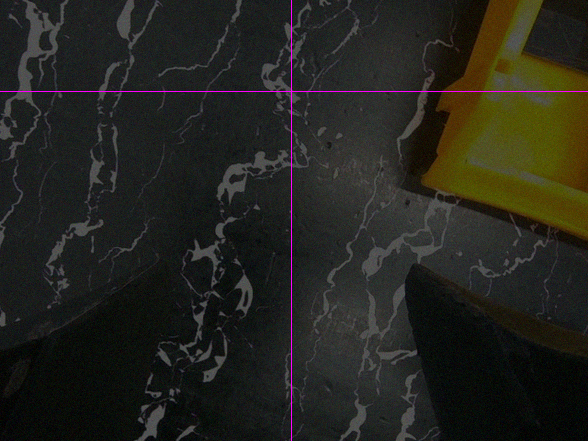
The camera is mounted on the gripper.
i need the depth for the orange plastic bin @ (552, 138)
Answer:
0.257 metres
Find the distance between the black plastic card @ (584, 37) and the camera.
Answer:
0.251 metres
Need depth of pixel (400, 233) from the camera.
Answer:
0.263 metres
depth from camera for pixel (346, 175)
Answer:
0.261 metres
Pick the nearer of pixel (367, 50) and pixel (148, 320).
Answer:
Pixel (148, 320)
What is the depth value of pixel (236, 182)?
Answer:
0.262 metres
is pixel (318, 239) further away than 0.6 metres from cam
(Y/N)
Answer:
N
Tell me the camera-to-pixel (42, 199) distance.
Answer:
0.262 metres
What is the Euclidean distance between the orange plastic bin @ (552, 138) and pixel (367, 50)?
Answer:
0.133 metres
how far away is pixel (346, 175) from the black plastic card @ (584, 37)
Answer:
0.173 metres
